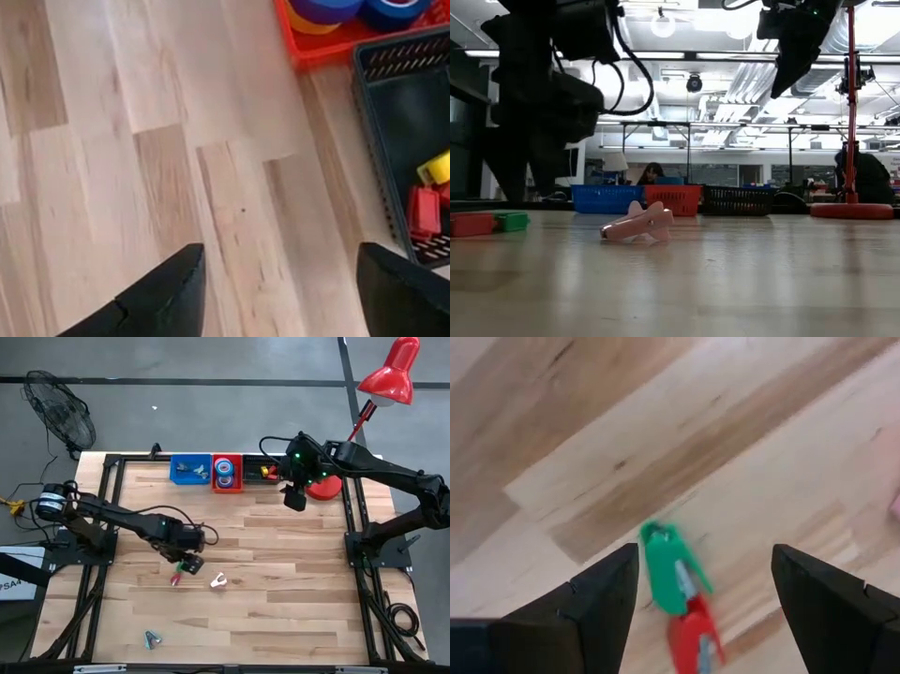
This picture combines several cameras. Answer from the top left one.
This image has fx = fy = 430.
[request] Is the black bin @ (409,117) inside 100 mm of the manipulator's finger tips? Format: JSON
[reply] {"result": false}
